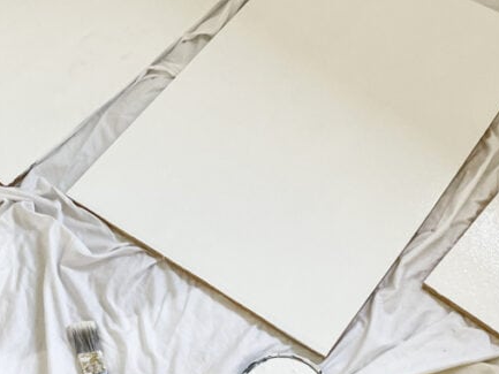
Estimate how far from the lens the white painted board located at (311,136) is. Report lengths in feet. Round it.
~8 feet.
